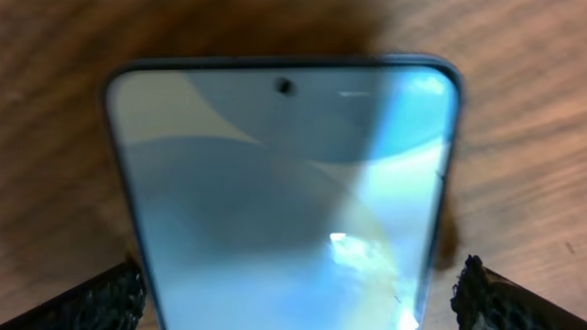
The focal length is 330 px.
* **distance from camera to the point at column 207, row 10:** 7.0 cm.
* **the point at column 110, row 202 camera range:** 8.8 cm.
* **depth at the point at column 470, row 316:** 9.1 cm.
* **the point at column 478, row 134 → the point at column 207, row 10 length:** 7.1 cm.
* **the point at column 506, row 285 camera distance:** 7.7 cm.
* **the point at column 470, row 316 / the point at column 504, row 315 distance:** 1.7 cm.
